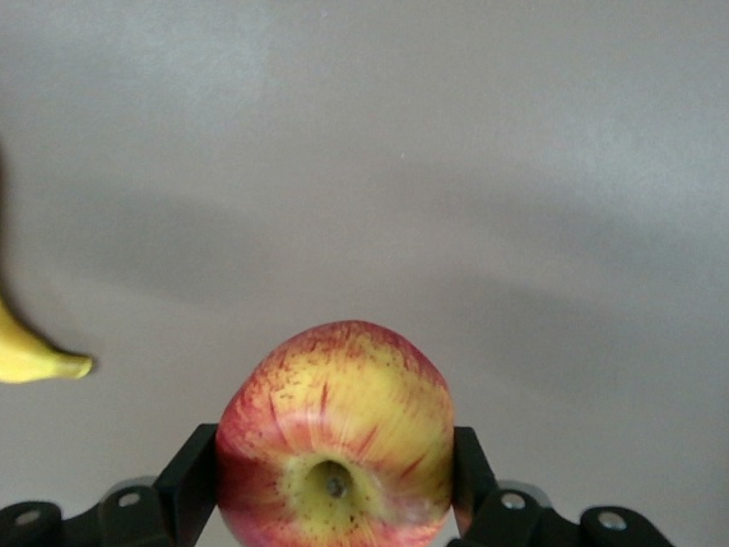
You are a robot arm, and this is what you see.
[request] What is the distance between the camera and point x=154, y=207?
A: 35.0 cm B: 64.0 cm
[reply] A
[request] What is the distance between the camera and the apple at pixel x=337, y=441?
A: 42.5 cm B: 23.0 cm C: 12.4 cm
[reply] C
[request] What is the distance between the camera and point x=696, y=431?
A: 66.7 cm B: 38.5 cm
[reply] B
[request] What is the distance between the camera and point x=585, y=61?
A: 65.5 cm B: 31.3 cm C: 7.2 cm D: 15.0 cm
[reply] B
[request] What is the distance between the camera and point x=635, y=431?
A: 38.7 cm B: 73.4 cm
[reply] A
